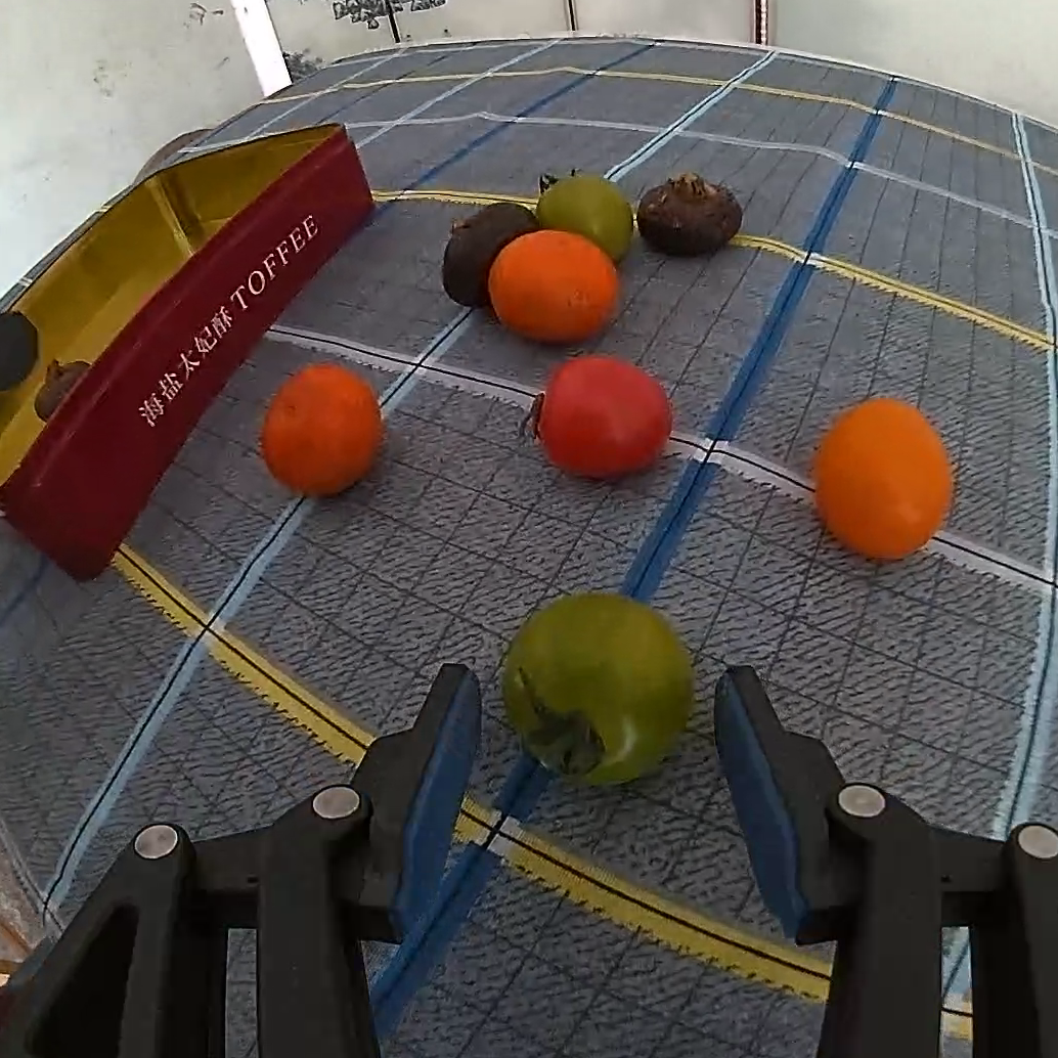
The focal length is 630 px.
**Question:** the green fruit at <597, 672> how wide
a: 1.9 cm
b: 6.5 cm
c: 3.5 cm
d: 1.0 cm
**Answer:** c

**Question:** In terms of depth, which comes first from the camera: the green fruit at <597, 672> or the red tomato?
a: the red tomato
b: the green fruit
**Answer:** b

**Question:** Would you mind estimating how wide the red tomato is?
**Answer:** 3.3 cm

**Question:** If I drew a straight line from the red tomato at <602, 419> to the green fruit at <597, 672>, how long would it be?
a: 6.7 cm
b: 11.1 cm
**Answer:** a

